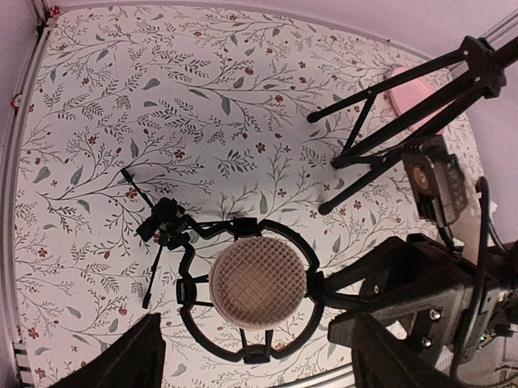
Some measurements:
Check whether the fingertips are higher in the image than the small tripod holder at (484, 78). No.
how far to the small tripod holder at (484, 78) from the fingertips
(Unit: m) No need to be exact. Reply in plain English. The gap from the gripper tips to the small tripod holder at (484, 78) is around 0.26 m.
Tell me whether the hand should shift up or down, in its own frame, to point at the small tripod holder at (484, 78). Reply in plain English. In the tool frame, pointing straight at the small tripod holder at (484, 78) requires the gripper to move up.
